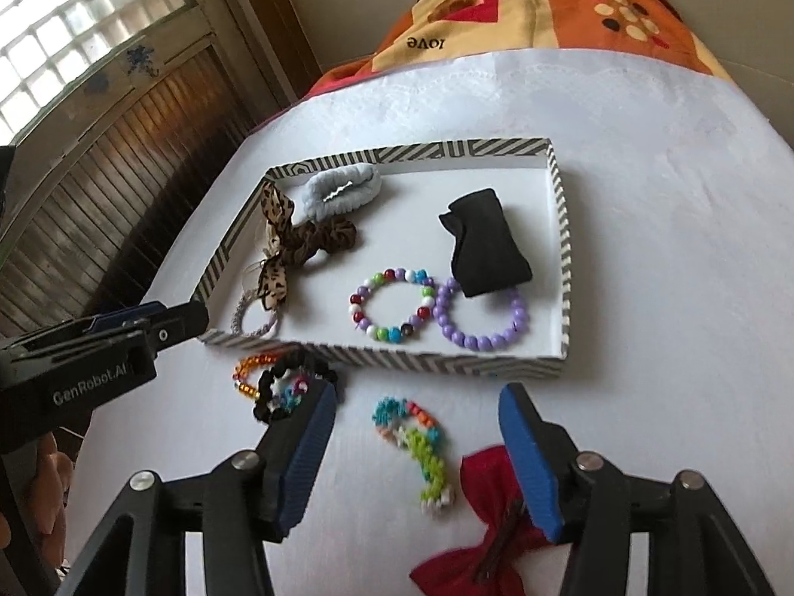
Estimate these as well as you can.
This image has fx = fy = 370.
Not the pixel distance, the real one: how far is the pale blue scrunchie near (335, 192) from the red bow near (475, 581) (cm)? Roughly is fine. Write numbers in words.
thirty-four centimetres

Roughly how long would you say the pale blue scrunchie is (cm)? Roughly is fine. Write numbers in words.
eight centimetres

From the camera's point of view, is the red bow or the pale blue scrunchie farther away?
the pale blue scrunchie

